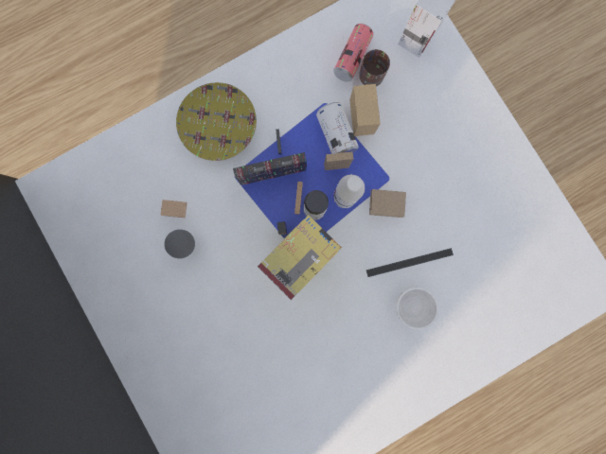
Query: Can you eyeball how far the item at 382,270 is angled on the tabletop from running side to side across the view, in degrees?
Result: 14
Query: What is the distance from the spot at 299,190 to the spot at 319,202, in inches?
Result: 5
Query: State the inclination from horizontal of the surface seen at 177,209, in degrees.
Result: 0
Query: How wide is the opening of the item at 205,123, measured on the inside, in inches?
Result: 8
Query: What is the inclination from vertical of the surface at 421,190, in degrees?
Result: 90
